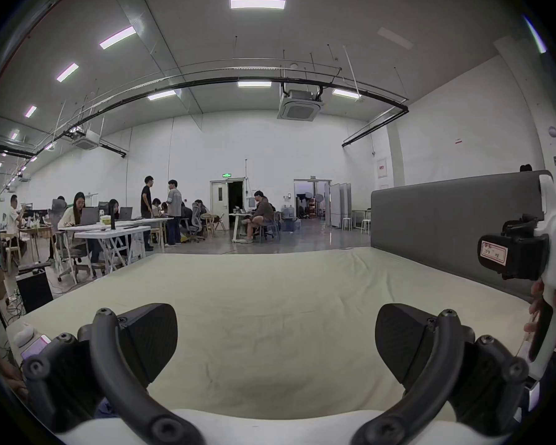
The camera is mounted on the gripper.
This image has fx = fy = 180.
<question>How far from point column 125, row 215 is point column 410, row 274?
A. 11.3ft
B. 19.6ft</question>
<answer>A</answer>
<question>Which is at a greater distance from the camera, point column 273, row 157 or point column 125, row 215?
A. point column 125, row 215
B. point column 273, row 157</question>
<answer>B</answer>
<question>Estimate how far from the lens point column 225, row 181 is.
A. 14.3ft
B. 36.3ft
C. 57.9ft
D. 22.8ft</question>
<answer>D</answer>
<question>What depth would a depth sensor at the camera report for point column 293, row 266?
A. 1.9ft
B. 3.6ft</question>
<answer>B</answer>
<question>What's the distance from my viewpoint to point column 252, row 230?
A. 14.3ft
B. 29.9ft
C. 20.6ft</question>
<answer>A</answer>
<question>Tell me how far into the scene point column 410, row 274 sits, measured from the camera.
A. 10.1ft
B. 20.6ft
C. 2.5ft
D. 5.0ft</question>
<answer>C</answer>
